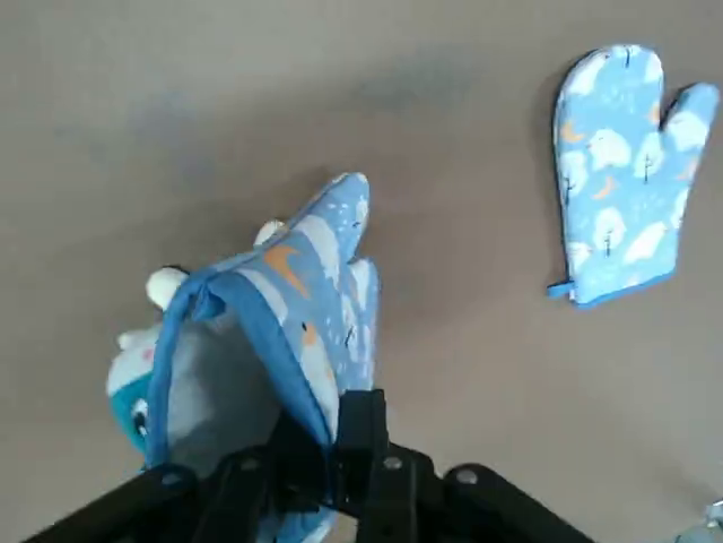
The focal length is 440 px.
Estimate how far the surface at column 34, row 20 lies from the surface at column 87, row 406 in the physical scene. (in cm)
=> 33.4cm.
What's the distance between the surface at column 598, row 358 and the surface at column 149, row 55 in cm?
=> 57.9cm.
camera to the surface at column 34, row 20 distance pls
(in cm)
=> 29.7cm.
Is it the surface at column 598, row 358 or the surface at column 149, row 55 that's farther from the camera?
=> The surface at column 598, row 358.
Range to the surface at column 419, row 319 in cm?
=> 47.0cm.
How far from the camera would you say the surface at column 420, row 320 is in cm?
=> 47.1cm.
